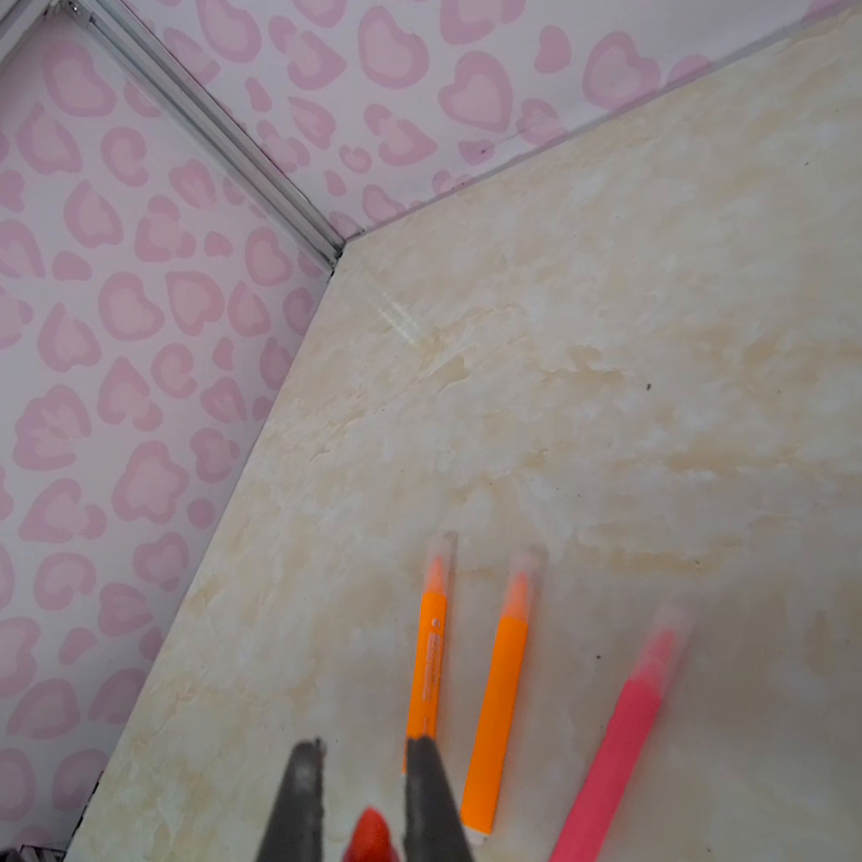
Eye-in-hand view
1. If you push the orange pen seen at (479, 801) sideways from its left side, as seen from the camera, does it move toward the gripper or away from the gripper?
away from the gripper
2. Turned upside down, would this picture show the orange pen seen at (479, 801) on the gripper's left?
yes
